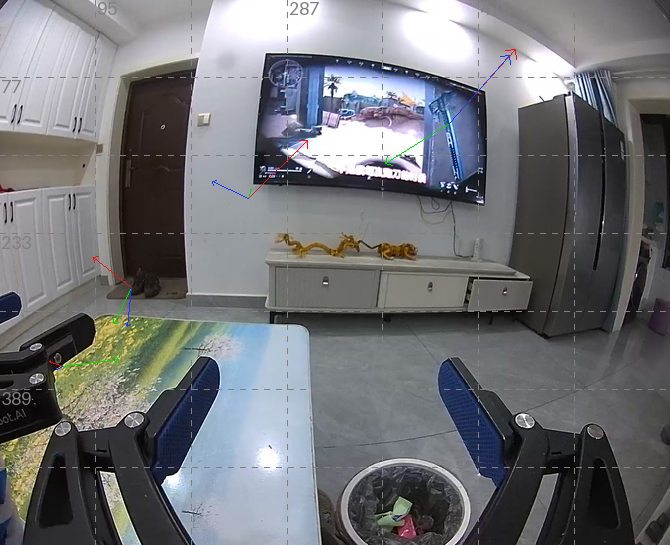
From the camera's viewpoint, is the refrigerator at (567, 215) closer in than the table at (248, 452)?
no
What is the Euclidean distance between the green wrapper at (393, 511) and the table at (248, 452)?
approx 35 cm
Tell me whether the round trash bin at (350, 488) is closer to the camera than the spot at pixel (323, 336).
yes
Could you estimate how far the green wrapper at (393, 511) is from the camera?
Estimated at 41 cm.
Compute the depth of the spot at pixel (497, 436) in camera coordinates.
Roughly 7 cm.
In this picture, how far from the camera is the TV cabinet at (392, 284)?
Close to 163 cm.
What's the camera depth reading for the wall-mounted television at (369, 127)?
I'd estimate 157 cm.
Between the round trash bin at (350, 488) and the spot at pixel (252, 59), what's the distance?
Approximately 212 cm.
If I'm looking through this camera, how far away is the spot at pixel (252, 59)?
The camera is 141 cm from the spot at pixel (252, 59).
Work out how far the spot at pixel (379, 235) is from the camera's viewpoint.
183 cm or so.
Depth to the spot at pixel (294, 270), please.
152 cm.
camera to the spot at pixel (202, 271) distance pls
It's about 178 cm away.
